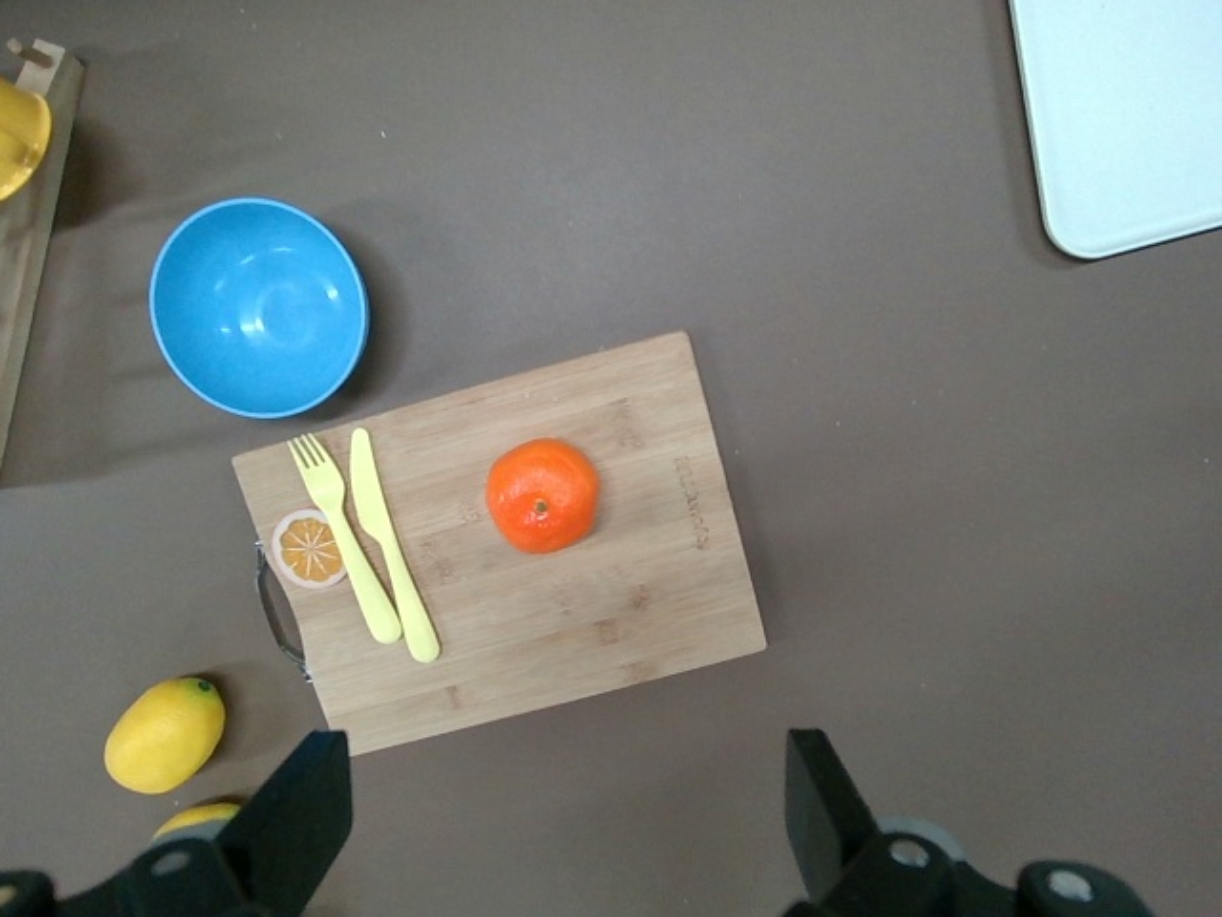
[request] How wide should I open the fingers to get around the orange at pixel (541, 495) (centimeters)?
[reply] 7.3 cm
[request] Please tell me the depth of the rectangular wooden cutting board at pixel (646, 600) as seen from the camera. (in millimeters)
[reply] 535 mm
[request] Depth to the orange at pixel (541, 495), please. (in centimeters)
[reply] 46.9 cm
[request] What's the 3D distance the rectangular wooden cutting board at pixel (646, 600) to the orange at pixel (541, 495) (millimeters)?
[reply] 123 mm
